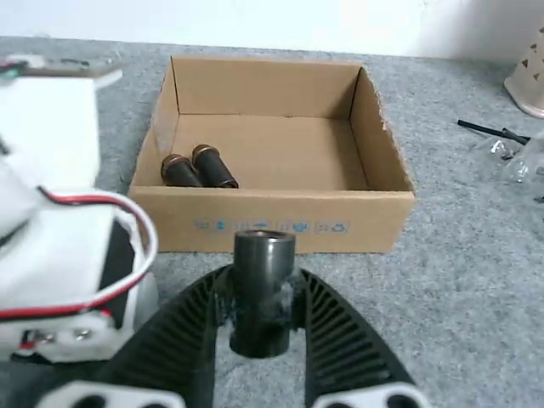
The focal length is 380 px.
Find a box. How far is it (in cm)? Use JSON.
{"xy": [272, 222], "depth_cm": 21.1}
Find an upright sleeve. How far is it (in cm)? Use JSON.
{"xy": [264, 254], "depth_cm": 11.3}
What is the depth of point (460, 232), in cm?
26.0
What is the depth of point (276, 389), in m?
0.182
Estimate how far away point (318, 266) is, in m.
0.231
